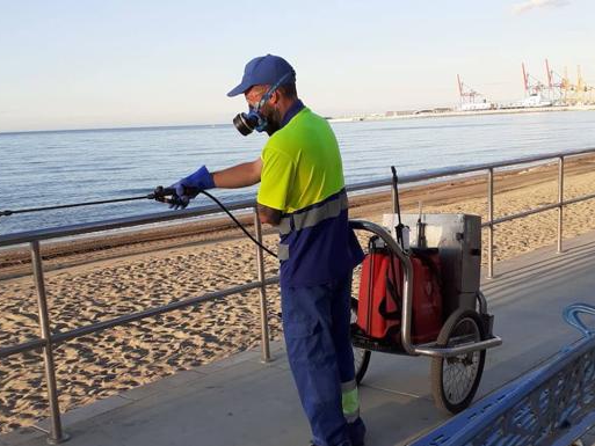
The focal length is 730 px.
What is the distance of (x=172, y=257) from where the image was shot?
39.6ft

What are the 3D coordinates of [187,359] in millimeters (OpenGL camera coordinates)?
(-897, -1113, -5911)

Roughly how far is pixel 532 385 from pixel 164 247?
1242 cm

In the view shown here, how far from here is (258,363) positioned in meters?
4.68

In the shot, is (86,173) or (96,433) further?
(86,173)

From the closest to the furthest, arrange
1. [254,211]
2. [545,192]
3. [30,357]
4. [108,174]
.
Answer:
[254,211]
[30,357]
[545,192]
[108,174]

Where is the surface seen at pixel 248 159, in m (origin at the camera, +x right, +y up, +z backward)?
(-3.13, 4.09, -46.65)

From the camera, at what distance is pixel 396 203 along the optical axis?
3.74m

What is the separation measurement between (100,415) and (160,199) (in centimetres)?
144

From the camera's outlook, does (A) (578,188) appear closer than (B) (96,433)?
No

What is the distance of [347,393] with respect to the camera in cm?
320

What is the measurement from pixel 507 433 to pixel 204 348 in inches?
175

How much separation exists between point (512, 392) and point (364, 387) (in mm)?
2249

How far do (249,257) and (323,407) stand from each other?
8472 mm

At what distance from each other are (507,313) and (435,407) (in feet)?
6.49

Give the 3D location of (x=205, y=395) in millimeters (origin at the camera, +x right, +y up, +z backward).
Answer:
(-519, -978, -4115)

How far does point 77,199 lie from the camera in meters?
26.5

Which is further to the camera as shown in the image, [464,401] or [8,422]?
[8,422]

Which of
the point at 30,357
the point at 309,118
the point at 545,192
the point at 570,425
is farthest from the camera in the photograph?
the point at 545,192

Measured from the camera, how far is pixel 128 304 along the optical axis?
8507 millimetres

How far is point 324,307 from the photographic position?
3.01 meters

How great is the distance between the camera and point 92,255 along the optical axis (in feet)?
44.5

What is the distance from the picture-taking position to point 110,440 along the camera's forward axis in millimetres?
3563
